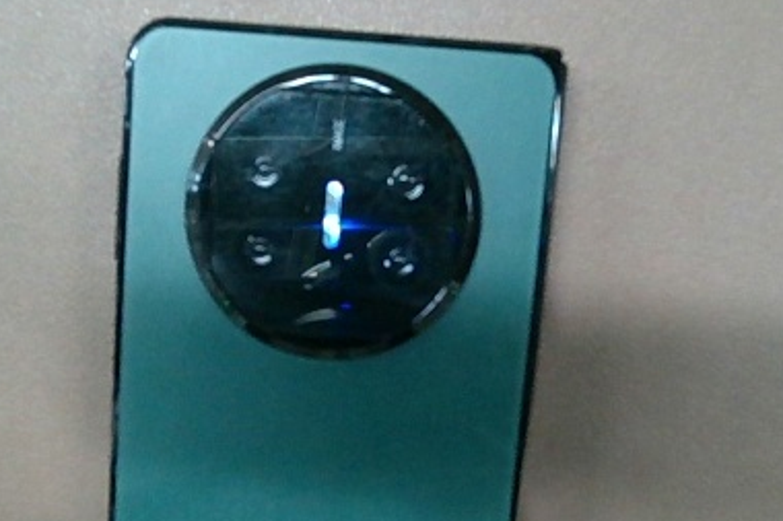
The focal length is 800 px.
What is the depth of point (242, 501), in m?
0.14
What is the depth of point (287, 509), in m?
0.14
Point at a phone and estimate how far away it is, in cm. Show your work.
Position in the image: (336, 194)
Opposite edges: (116, 391), (523, 415)
Size in the image = √((523 - 116)² + (415 - 391)²) = 408 px
Real size ≈ 7.0 cm
Distance from the camera = focal length · real size / size in the image = 800 · 7.0 / 408 = 13.7 cm
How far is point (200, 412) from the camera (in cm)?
13.7
